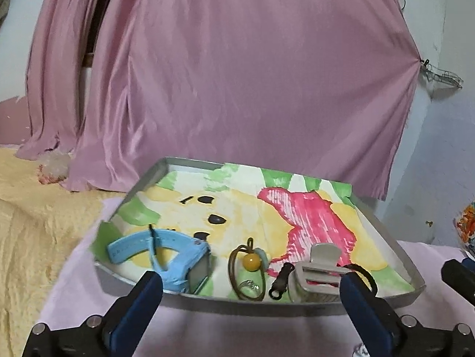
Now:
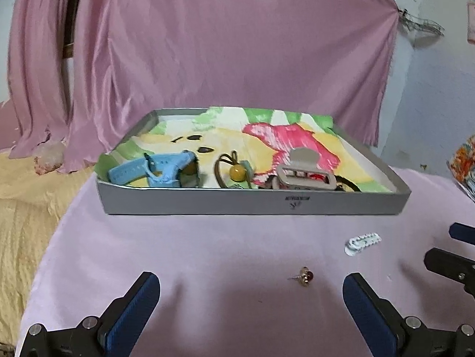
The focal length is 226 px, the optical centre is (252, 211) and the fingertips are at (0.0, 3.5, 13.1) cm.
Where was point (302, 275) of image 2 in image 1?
out of view
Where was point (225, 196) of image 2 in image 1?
[237, 308]
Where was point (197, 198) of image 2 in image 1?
[206, 305]
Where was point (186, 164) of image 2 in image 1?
[196, 261]
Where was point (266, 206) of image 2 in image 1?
[280, 317]
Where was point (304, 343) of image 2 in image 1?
out of view
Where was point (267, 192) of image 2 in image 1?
[284, 306]
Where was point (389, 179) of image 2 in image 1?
[404, 267]
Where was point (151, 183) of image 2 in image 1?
[156, 269]
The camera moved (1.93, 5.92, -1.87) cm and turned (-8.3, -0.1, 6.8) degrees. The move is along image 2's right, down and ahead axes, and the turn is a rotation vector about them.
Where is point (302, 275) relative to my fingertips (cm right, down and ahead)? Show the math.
In image 1: out of view, so can't triangulate
Estimated depth ~ 16.1 cm
Right of the camera ~ 3.7 cm
Down from the camera ~ 4.8 cm
From the fingertips = (right, down, depth) - fingertips = (3.7, 4.8, 16.1) - (0.0, 3.5, 13.1) = (3.7, 1.3, 3.0) cm
Between the fingers? no
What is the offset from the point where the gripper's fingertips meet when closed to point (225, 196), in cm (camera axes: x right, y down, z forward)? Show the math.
In image 1: (237, 308)
Lens distortion: too large to triangulate
Estimated depth ~ 18.4 cm
Right of the camera = (x - centre x) * depth / focal length = (225 - 252) * 18.4 / 226 = -2.2 cm
Down from the camera = (y - centre y) * depth / focal length = (196 - 211) * 18.4 / 226 = -1.2 cm
From the fingertips = (right, down, depth) - fingertips = (-2.2, -1.2, 18.4) - (0.0, 3.5, 13.1) = (-2.2, -4.7, 5.3) cm
Between the fingers? no
